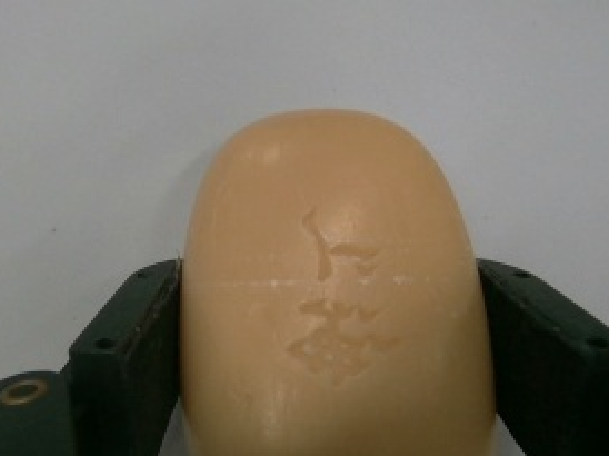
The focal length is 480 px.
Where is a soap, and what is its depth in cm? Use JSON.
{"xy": [338, 374], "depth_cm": 6.8}
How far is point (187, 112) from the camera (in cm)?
12.7
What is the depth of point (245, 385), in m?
0.07
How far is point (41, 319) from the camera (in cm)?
10.8
